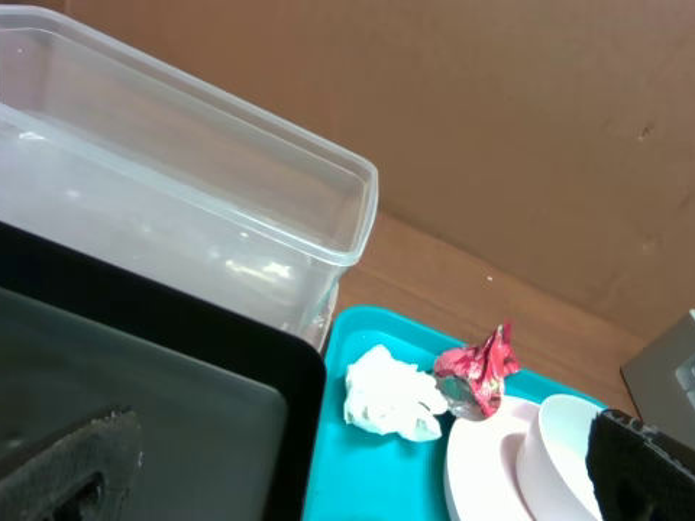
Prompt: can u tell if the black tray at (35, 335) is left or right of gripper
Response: left

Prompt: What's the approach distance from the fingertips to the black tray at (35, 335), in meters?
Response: ~0.147m

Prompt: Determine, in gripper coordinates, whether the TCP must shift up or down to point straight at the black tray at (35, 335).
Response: down

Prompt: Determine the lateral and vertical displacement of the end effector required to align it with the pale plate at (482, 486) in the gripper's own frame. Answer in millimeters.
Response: right: 76mm and down: 193mm

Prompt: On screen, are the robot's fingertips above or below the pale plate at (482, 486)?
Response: above

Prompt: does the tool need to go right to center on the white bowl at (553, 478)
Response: yes

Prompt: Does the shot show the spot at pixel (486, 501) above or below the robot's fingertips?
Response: below

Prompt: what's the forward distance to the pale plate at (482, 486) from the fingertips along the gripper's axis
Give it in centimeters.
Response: ~13.9cm

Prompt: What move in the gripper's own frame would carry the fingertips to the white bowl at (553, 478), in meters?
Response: right: 0.112m, down: 0.166m and forward: 0.123m

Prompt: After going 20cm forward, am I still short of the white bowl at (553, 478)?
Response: no

